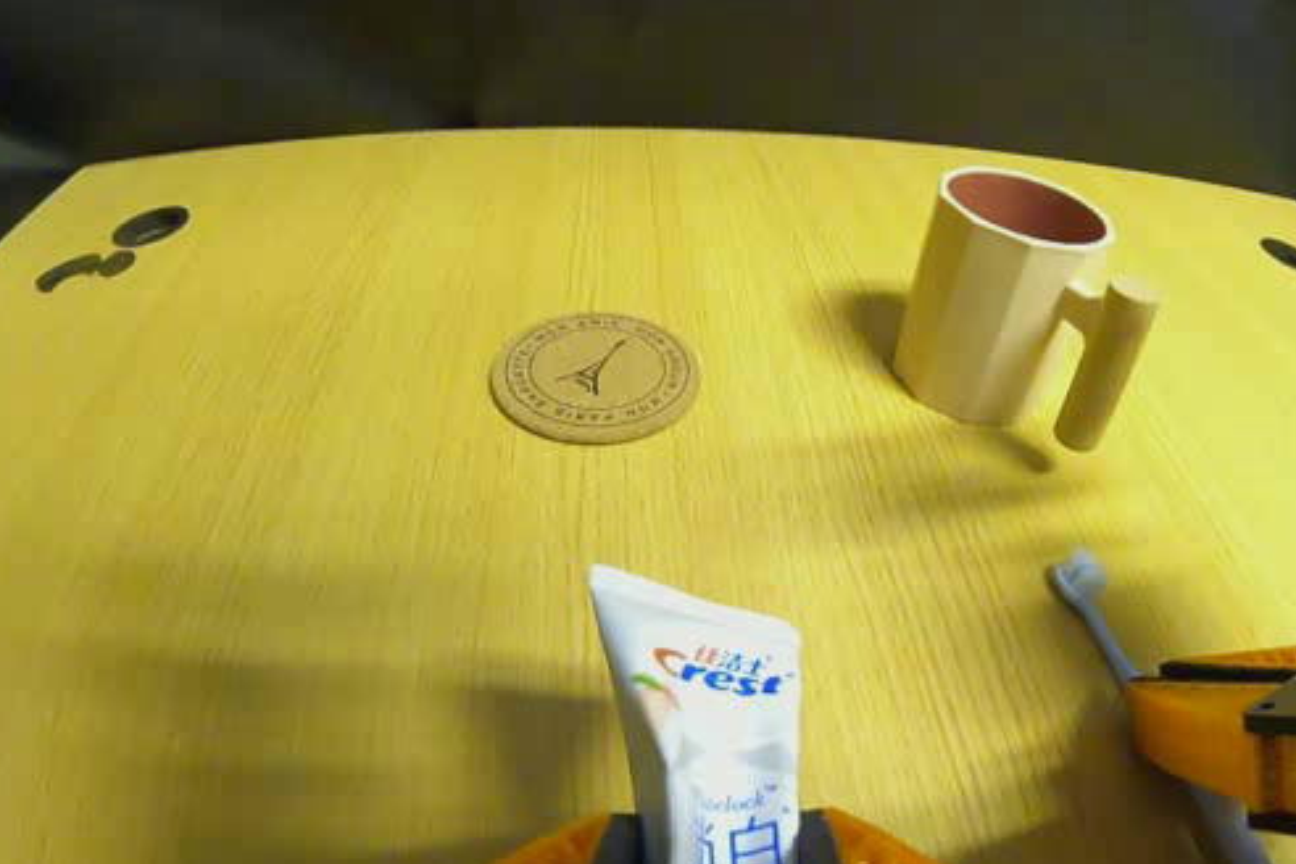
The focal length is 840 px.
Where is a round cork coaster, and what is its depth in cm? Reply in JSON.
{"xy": [591, 375], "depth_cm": 35.3}
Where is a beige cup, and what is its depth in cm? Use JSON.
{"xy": [1002, 309], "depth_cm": 31.6}
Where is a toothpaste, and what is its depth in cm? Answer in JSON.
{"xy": [696, 657], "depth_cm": 14.4}
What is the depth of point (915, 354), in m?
0.36
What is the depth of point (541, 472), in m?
0.31
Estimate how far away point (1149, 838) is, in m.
0.22
